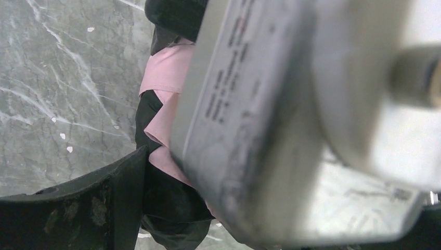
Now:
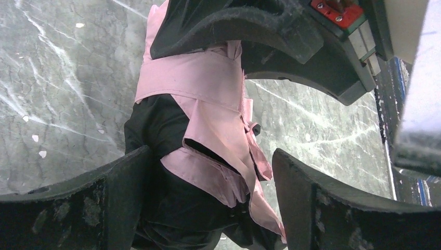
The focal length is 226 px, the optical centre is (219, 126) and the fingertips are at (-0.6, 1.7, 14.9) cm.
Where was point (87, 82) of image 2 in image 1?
[101, 82]
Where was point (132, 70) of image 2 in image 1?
[140, 67]
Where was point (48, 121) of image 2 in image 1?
[71, 121]
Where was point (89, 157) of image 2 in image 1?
[107, 150]
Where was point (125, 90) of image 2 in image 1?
[135, 88]
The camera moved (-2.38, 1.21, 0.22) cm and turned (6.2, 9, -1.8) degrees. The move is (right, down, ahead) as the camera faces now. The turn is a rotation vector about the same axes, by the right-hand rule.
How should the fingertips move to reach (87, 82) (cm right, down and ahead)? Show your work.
Match in image 1: (101, 82)
Lens distortion: small
Corrected for the turn = (101, 82) rotated by (-6.2, -9, 1.8) degrees = (55, 99)
Disparity in x = 55 - 87 = -32 px
Pixels from centre = 55 - 219 = -164 px
Depth = (focal length × move right - pixels from centre × move ahead) / disparity = (226 × (-2.38) - (-164) × 0.22) / (-32) = (-537.88 - (-36.08)) / (-32) = -501.8 / (-32) = 15.7 cm
Right of the camera = (x - centre x) × depth / focal length = (87 - 219) × 15.7 / 226 = -9.2 cm
Down from the camera = (y - centre y) × depth / focal length = (82 - 126) × 15.7 / 226 = -3.1 cm
Offset = (right, down, depth) - fingertips = (-9.2, -3.1, 15.7) - (-0.6, 1.7, 14.9) = (-8.6, -4.8, 0.8) cm
Between the fingers? no
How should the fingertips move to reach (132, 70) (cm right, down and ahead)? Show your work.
Match in image 1: (140, 67)
Lens distortion: small
Corrected for the turn = (140, 67) rotated by (-6.2, -9, 1.8) degrees = (102, 86)
Disparity in x = 102 - 132 = -30 px
Pixels from centre = 102 - 219 = -117 px
Depth = (focal length × move right - pixels from centre × move ahead) / disparity = (226 × (-2.38) - (-117) × 0.22) / (-30) = (-537.88 - (-25.74)) / (-30) = -512.14 / (-30) = 17.1 cm
Right of the camera = (x - centre x) × depth / focal length = (132 - 219) × 17.1 / 226 = -6.6 cm
Down from the camera = (y - centre y) × depth / focal length = (70 - 126) × 17.1 / 226 = -4.2 cm
Offset = (right, down, depth) - fingertips = (-6.6, -4.2, 17.1) - (-0.6, 1.7, 14.9) = (-6.0, -5.9, 2.2) cm
Between the fingers? no
